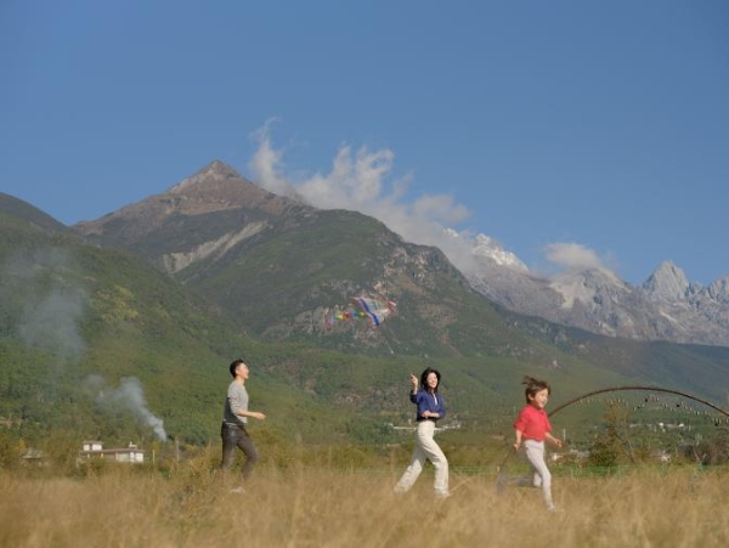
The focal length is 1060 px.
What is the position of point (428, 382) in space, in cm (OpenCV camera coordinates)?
(86, 146, 1435)

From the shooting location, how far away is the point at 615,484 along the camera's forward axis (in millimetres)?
12648

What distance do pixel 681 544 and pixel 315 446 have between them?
826cm

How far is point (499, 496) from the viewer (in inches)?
434

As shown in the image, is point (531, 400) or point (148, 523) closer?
point (148, 523)

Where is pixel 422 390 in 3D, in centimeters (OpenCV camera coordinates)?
(79, 160, 1456)

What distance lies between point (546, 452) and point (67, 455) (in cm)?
1009

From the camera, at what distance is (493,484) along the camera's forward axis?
41.2ft

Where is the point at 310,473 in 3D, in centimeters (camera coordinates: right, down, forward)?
(-64, 235, 1249)

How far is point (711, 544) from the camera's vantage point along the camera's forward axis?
8.37 m

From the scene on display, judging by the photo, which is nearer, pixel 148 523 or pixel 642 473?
pixel 148 523

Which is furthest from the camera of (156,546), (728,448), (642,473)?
(728,448)

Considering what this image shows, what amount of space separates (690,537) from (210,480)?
17.1ft

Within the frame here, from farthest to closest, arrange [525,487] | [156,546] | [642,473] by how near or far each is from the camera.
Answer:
[642,473] → [525,487] → [156,546]

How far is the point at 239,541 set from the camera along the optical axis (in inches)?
341

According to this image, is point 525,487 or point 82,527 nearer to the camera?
point 82,527

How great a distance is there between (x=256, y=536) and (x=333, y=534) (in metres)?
0.65

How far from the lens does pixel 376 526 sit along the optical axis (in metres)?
9.19

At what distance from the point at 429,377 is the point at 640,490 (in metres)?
3.67

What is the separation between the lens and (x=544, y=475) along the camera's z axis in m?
12.3

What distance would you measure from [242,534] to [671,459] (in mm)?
28149

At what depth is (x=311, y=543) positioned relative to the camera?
8664 mm

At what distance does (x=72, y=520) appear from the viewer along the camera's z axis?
10.0 m
